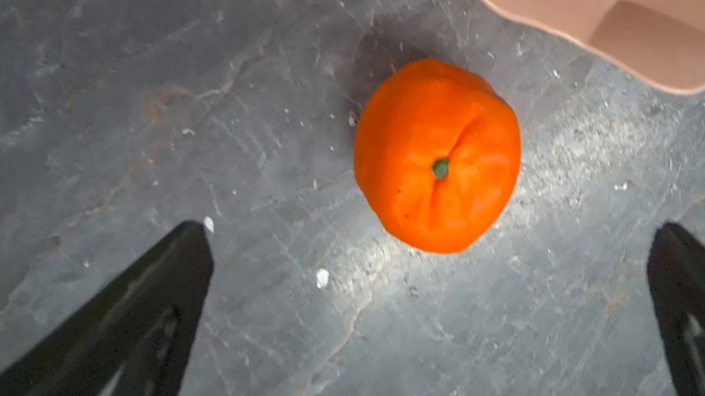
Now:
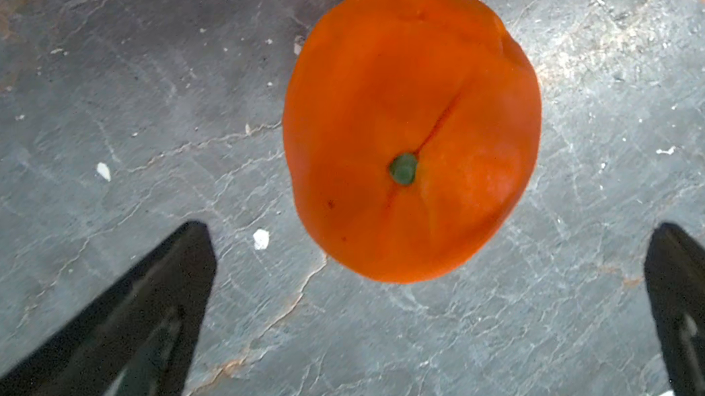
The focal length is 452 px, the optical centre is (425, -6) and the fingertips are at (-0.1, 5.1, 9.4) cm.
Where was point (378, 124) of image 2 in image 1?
[423, 141]
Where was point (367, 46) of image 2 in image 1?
[413, 96]
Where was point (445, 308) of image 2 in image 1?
[467, 337]
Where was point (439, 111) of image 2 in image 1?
[458, 133]
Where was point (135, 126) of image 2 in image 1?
[235, 186]
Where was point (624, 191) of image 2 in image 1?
[595, 223]
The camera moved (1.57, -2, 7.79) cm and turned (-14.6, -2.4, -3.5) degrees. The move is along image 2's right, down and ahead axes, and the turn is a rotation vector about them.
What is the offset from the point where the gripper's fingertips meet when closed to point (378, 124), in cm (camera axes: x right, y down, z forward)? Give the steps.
Match in image 1: (423, 141)
Lens distortion: small
With the camera's turn undone = (423, 141) rotated by (14.6, 2.4, 3.5) degrees = (437, 21)
Parallax in y = 21 - 124 = -103 px
Pixels from centre = 21 - (-6) = 27 px
Depth = (focal length * move down - pixels from centre * move ahead) / parallax = (452 * (-2) - 27 * 7.79) / (-103) = (-904 - 210.33) / (-103) = -1114.33 / (-103) = 10.8 cm
Right of the camera: about -1.1 cm
Down from the camera: about 2.9 cm
Offset = (right, down, depth) - fingertips = (-1.1, 2.9, 10.8) - (-0.1, 5.1, 9.4) = (-1.0, -2.2, 1.4) cm
If I closed now, would that point be between the fingertips? no
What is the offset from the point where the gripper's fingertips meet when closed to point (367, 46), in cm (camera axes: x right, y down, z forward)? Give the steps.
Match in image 1: (413, 96)
Lens distortion: small, but non-square pixels can throw off triangulation
Depth by eye: about 10.5 cm
Right of the camera = (x - centre x) * depth / focal length = (367 - 425) * 10.5 / 452 = -1.3 cm
Down from the camera = (y - centre y) * depth / focal length = (46 - (-6)) * 10.5 / 452 = 1.2 cm
Offset = (right, down, depth) - fingertips = (-1.3, 1.2, 10.5) - (-0.1, 5.1, 9.4) = (-1.2, -3.9, 1.1) cm
If I closed now, would that point be between the fingertips? no
